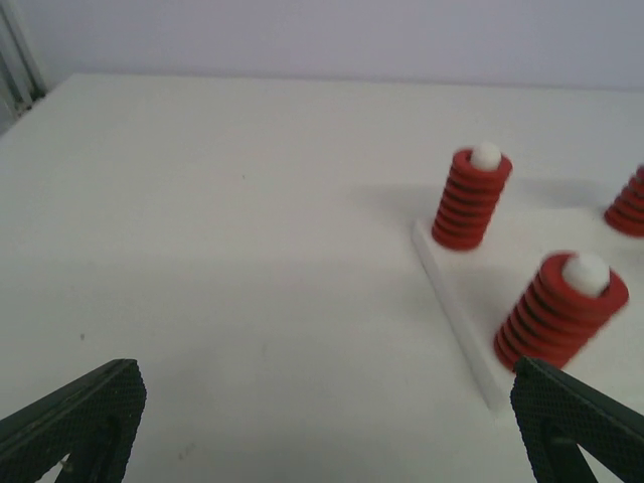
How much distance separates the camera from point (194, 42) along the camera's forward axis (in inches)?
16.09

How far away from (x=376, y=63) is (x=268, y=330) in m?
0.344

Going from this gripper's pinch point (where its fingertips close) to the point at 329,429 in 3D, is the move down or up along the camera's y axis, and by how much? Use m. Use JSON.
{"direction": "down", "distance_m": 0.042}

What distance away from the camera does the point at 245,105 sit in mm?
377

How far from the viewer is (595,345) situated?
18.5cm

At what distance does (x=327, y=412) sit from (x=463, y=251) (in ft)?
0.388

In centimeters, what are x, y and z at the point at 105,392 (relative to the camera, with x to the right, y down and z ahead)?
(-4.6, 3.1, 8.3)

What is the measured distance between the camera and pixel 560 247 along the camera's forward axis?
0.232m

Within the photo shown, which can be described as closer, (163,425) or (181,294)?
(163,425)

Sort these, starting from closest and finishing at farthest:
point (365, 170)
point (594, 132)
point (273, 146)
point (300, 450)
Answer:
point (300, 450) < point (365, 170) < point (273, 146) < point (594, 132)

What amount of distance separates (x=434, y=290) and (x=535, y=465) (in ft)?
0.452

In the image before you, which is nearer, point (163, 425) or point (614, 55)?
point (163, 425)

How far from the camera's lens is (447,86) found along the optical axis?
43.5 cm

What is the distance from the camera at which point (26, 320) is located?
193 mm

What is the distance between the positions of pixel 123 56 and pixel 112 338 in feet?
1.164

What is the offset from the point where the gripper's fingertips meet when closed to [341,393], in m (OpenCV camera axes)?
(0.008, 0.031, 0.078)

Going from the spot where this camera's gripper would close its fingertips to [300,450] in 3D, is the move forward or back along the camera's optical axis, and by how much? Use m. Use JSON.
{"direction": "forward", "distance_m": 0.060}

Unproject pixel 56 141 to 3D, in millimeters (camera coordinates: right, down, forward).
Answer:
(-214, -85, 316)

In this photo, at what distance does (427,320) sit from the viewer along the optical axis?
204mm

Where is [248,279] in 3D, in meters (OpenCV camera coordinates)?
(-0.040, 0.018, 0.219)

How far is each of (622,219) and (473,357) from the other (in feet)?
0.480

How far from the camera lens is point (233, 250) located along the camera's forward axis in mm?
235

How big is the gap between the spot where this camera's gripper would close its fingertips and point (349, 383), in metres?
0.087

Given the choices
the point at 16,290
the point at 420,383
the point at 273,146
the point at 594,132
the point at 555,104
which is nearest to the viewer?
the point at 420,383

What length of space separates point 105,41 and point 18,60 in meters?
0.088

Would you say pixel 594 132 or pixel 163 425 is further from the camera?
pixel 594 132

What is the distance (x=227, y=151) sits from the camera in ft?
1.037
